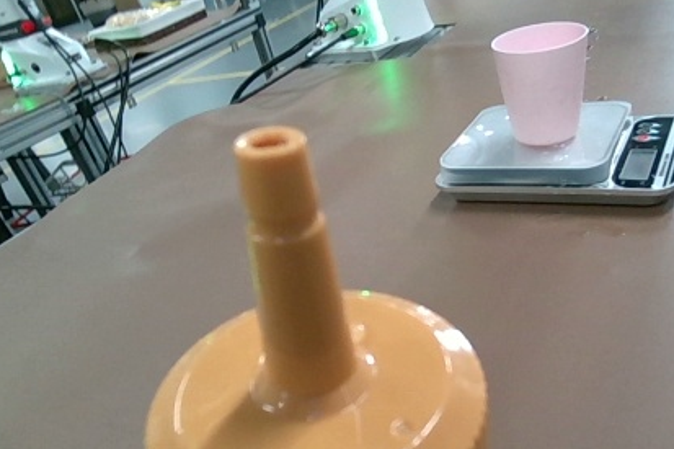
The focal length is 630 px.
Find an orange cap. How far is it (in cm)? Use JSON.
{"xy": [317, 431], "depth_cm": 8.7}
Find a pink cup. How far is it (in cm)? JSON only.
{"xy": [539, 59], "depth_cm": 47.6}
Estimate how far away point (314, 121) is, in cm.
83.7
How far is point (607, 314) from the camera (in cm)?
39.7
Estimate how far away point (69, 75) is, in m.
1.495
